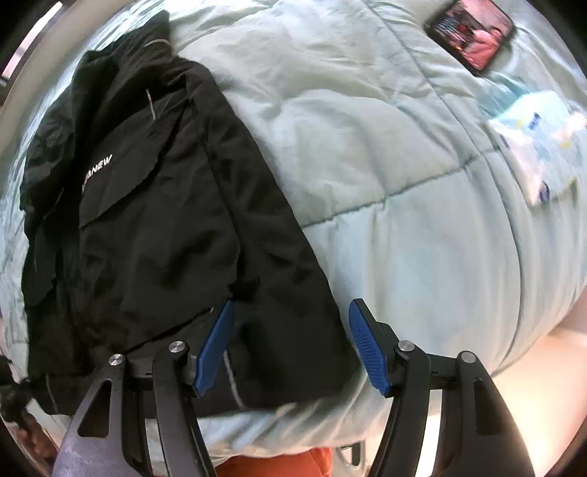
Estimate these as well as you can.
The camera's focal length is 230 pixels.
How far from the camera would you say the point at (257, 303) is?
12.8 centimeters

How far from the camera would you say the black jacket @ (154, 228) is?
16.2 centimeters

How far from the camera would you say the pale green duvet @ (385, 183) is?
15.3 centimeters

